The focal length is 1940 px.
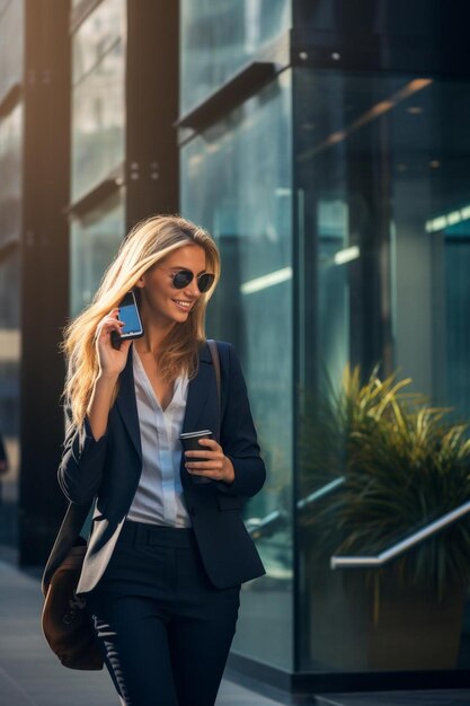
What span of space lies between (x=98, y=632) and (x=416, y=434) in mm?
5255

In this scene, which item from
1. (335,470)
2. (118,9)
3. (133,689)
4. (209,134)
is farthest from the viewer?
(118,9)

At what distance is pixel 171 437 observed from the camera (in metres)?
4.63

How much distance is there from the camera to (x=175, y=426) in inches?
183

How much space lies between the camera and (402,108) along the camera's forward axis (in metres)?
10.0

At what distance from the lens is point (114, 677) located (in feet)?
14.9

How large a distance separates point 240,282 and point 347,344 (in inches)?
60.7

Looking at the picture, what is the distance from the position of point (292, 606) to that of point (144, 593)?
540cm

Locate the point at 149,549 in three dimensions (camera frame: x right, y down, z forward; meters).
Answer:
(-0.20, 0.45, 4.49)

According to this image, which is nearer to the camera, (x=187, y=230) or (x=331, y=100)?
(x=187, y=230)

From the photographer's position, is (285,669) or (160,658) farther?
(285,669)

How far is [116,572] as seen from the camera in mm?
4484

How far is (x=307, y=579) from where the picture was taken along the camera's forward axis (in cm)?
976

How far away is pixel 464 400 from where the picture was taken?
990 cm

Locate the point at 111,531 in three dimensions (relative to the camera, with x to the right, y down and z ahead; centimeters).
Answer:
(-29, 42, 451)

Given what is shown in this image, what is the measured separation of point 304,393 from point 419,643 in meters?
1.37

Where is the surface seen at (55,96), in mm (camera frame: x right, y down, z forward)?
(-1880, -2691, 20358)

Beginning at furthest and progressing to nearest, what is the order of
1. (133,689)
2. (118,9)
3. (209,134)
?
1. (118,9)
2. (209,134)
3. (133,689)

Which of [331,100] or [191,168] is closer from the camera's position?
[331,100]

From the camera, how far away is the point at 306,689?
31.6ft

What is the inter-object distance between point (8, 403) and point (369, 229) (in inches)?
517

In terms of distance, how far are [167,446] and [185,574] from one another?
31 centimetres

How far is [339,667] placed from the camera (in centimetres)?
968
